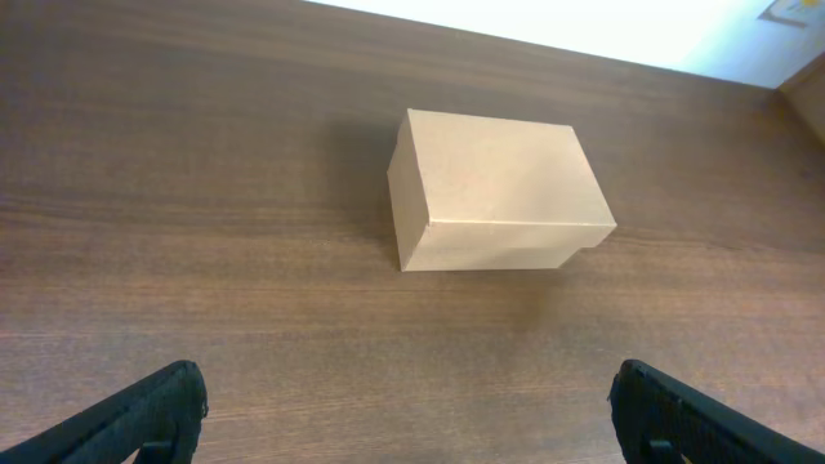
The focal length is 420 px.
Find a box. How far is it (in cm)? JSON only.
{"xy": [499, 205], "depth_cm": 38.2}
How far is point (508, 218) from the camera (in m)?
0.376
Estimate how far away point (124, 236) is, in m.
0.381
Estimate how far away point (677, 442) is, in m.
0.074
